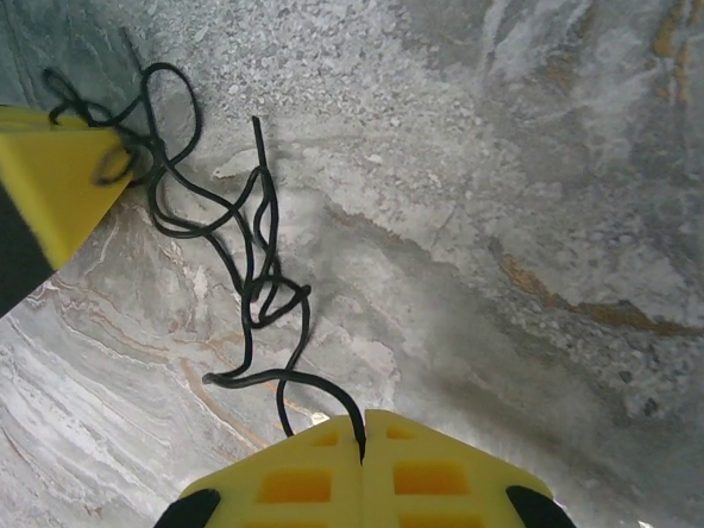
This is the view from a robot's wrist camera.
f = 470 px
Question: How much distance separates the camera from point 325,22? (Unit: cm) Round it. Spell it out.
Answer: eleven centimetres

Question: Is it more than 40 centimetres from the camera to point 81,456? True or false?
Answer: false

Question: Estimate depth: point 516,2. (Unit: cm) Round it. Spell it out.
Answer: nine centimetres

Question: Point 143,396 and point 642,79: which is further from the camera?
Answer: point 143,396

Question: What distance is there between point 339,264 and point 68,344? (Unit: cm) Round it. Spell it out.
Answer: thirteen centimetres

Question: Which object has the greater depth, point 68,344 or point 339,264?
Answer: point 68,344

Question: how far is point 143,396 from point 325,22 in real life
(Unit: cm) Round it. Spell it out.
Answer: thirteen centimetres

